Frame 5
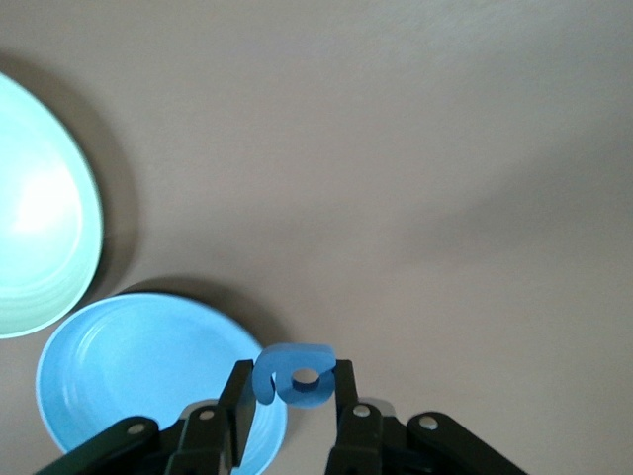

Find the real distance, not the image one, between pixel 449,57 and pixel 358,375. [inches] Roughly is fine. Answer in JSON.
{"result_in": 10}

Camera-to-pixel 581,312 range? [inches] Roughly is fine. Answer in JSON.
{"result_in": 12}

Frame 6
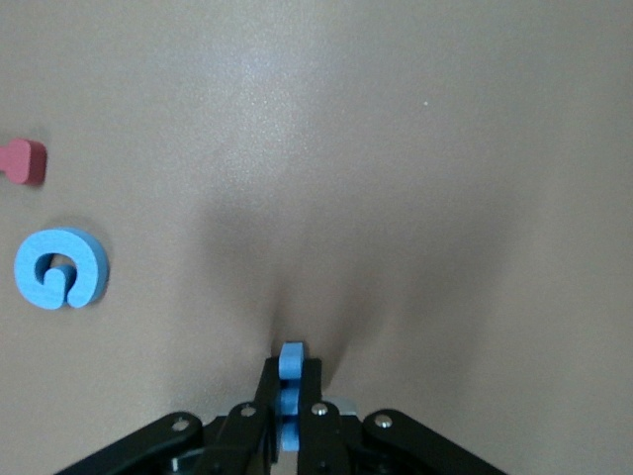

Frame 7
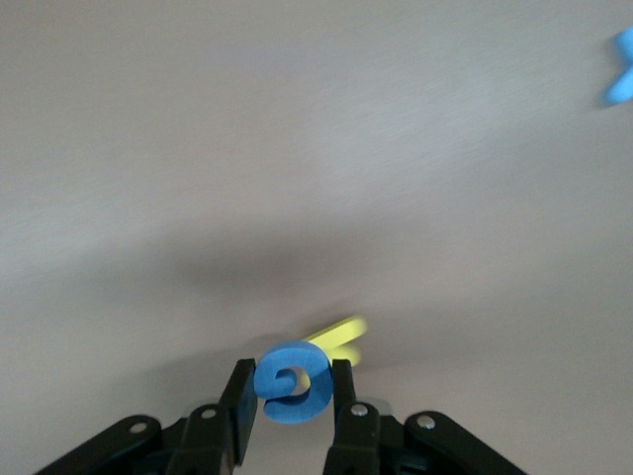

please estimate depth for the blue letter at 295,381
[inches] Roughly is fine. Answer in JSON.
{"result_in": 6}

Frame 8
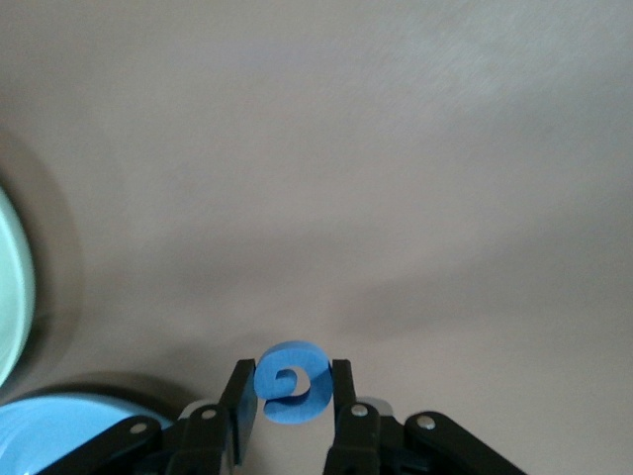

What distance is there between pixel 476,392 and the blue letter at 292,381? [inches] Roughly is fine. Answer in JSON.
{"result_in": 5}

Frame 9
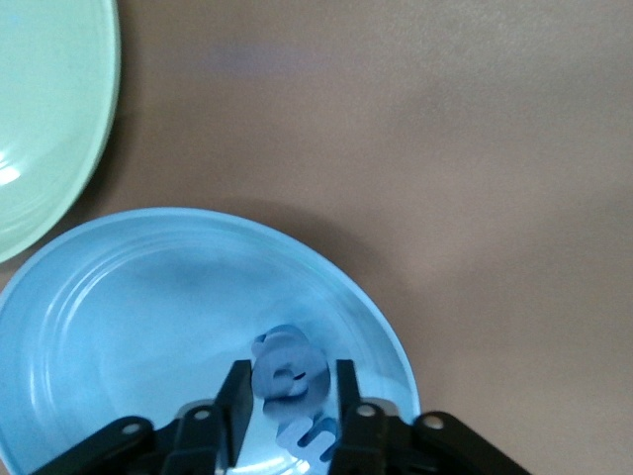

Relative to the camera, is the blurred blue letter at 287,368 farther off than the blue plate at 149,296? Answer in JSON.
{"result": false}

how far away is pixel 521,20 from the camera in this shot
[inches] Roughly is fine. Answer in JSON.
{"result_in": 6}

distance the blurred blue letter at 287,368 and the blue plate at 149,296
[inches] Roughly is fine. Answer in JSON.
{"result_in": 3}

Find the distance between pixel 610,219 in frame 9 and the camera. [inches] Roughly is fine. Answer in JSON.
{"result_in": 7}

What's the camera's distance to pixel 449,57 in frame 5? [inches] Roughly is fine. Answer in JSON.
{"result_in": 10}

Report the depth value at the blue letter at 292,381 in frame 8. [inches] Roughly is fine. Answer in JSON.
{"result_in": 6}

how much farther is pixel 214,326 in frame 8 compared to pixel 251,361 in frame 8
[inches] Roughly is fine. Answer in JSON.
{"result_in": 3}

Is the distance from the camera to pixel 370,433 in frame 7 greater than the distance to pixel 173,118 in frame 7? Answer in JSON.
{"result": false}

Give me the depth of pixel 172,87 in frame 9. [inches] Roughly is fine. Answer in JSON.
{"result_in": 7}

